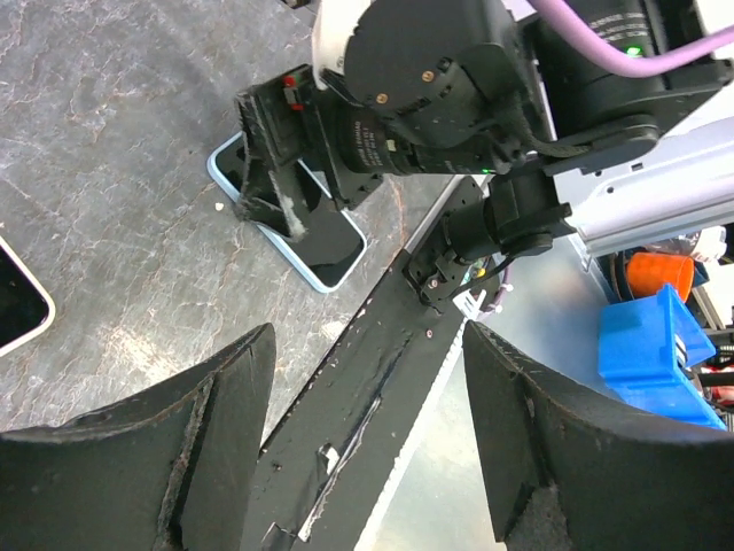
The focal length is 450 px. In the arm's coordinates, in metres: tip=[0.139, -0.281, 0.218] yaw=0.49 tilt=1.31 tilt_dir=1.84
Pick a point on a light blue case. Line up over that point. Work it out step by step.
Light blue case: pixel (215, 172)
Going straight down, the gripper lands at: (174, 388)
Offset right in the picture ≈ 0.004 m
Offset up in the picture ≈ 0.165 m
Picture right, in the arm's axes = (cos(yaw), sin(yaw)) = (cos(0.49), sin(0.49)) = (0.882, 0.471)
Picture up, in the arm's axes = (-sin(yaw), cos(yaw)) = (-0.471, 0.882)
Move = offset right × picture right + offset up × picture up = 0.004 × (0.882, 0.471) + 0.165 × (-0.471, 0.882) = (-0.074, 0.147) m
New position = tip + move = (0.139, -0.281) + (-0.074, 0.147) = (0.065, -0.134) m
Distance to move = √((-0.074)² + 0.147²) = 0.165 m
Lined up to begin with (within 0.02 m)? 0.165 ≥ 0.02, so no
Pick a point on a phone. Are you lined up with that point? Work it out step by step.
Phone: pixel (325, 257)
Going straight down, the gripper lands at: (174, 388)
Offset right in the picture ≈ 0.111 m
Offset up in the picture ≈ 0.122 m
Picture right, in the arm's axes = (cos(yaw), sin(yaw)) = (cos(0.49), sin(0.49)) = (0.882, 0.471)
Picture up, in the arm's axes = (-sin(yaw), cos(yaw)) = (-0.471, 0.882)
Move = offset right × picture right + offset up × picture up = 0.111 × (0.882, 0.471) + 0.122 × (-0.471, 0.882) = (0.040, 0.160) m
New position = tip + move = (0.139, -0.281) + (0.040, 0.160) = (0.179, -0.121) m
Distance to move = √(0.040² + 0.160²) = 0.165 m
Lined up (within 0.02 m)? 0.165 ≥ 0.02, so no
